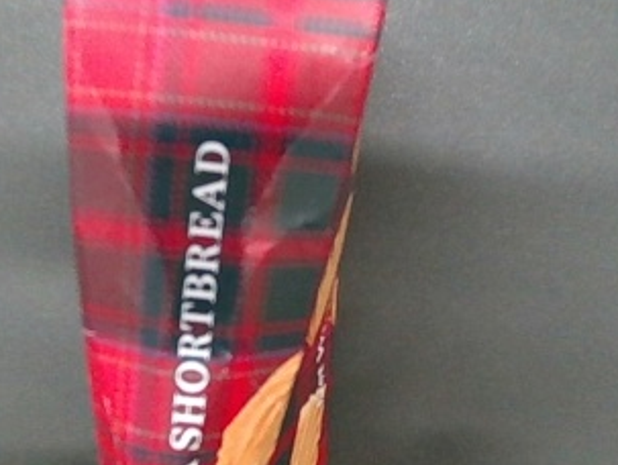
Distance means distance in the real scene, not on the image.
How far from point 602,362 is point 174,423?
5.98 inches

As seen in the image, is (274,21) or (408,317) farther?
(408,317)

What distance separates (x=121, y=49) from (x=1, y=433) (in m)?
0.16

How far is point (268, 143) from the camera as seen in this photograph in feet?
0.31

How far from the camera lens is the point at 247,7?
9.0 cm

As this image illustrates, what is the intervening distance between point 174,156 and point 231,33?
0.59 inches

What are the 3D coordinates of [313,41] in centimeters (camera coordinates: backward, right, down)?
(-9.4, 0.0, -2.2)

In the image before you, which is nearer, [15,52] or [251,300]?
[251,300]

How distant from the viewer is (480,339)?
214 mm

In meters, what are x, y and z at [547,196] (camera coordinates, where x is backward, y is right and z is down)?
(-0.208, 0.062, -0.009)

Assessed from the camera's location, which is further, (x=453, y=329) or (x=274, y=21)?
(x=453, y=329)

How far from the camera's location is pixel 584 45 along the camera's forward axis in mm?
203

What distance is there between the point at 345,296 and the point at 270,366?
0.357 feet

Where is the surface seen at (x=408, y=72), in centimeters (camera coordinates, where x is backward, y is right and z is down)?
(-20.2, 2.5, -3.9)

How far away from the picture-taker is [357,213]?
208 millimetres

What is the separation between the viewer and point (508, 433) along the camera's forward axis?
0.22 m

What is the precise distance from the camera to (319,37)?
0.09m

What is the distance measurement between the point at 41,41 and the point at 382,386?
0.409 ft

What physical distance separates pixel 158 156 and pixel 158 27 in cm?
1.4

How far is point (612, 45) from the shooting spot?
20.3 cm

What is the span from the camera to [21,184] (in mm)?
203
